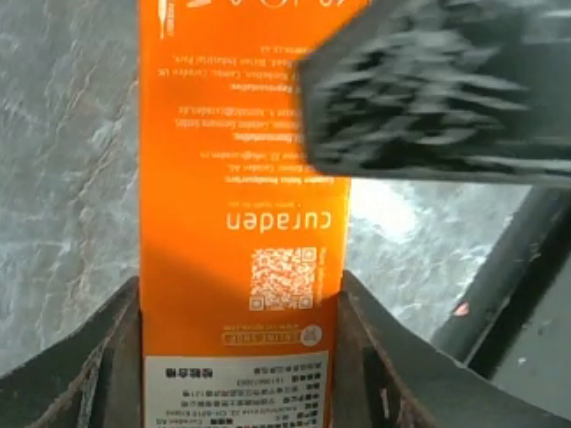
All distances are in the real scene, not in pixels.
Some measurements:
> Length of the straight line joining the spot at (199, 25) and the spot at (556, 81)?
5.7 centimetres
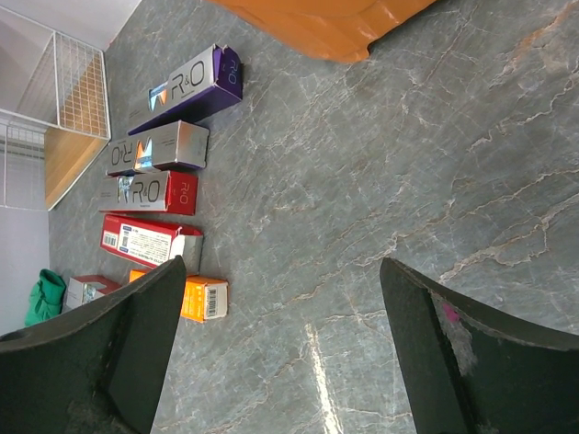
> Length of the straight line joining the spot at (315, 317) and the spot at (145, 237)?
23.6 centimetres
